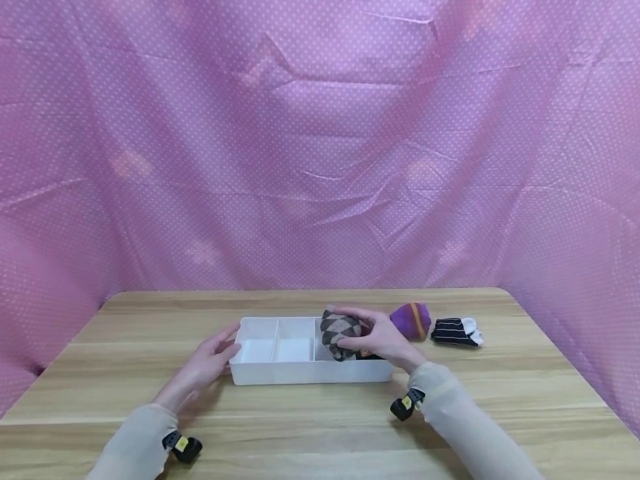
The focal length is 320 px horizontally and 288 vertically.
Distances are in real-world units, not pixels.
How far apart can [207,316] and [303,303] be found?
224 millimetres

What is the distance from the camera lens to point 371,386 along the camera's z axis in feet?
1.90

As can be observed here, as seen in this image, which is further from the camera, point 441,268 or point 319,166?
point 441,268

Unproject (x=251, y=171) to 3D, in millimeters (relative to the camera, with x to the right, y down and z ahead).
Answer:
(-144, -161, 685)

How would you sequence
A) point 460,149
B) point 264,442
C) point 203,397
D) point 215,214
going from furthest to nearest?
point 215,214, point 460,149, point 203,397, point 264,442

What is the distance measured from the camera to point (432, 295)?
0.83 metres

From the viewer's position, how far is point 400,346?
49.7 centimetres

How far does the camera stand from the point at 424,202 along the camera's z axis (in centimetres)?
70.7

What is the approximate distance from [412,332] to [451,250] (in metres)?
0.26

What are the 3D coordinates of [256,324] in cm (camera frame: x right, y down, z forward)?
(-12.7, 18.6, 64.6)

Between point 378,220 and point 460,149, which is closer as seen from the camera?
point 460,149

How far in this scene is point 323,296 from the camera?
0.82 metres

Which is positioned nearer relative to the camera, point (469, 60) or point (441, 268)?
point (469, 60)

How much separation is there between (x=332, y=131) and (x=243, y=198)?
25.5cm

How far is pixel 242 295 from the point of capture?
832 millimetres

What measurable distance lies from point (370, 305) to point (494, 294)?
12.98 inches

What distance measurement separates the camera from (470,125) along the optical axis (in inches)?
24.52

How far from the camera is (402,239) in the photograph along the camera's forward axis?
762 millimetres

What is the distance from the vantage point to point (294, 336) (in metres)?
0.65

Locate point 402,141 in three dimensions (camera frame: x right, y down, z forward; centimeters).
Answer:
(17.2, -22.7, 65.8)

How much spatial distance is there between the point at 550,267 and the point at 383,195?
45.6cm

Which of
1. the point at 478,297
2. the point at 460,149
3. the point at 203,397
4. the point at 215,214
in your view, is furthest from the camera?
the point at 478,297

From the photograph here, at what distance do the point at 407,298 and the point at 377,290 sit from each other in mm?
80
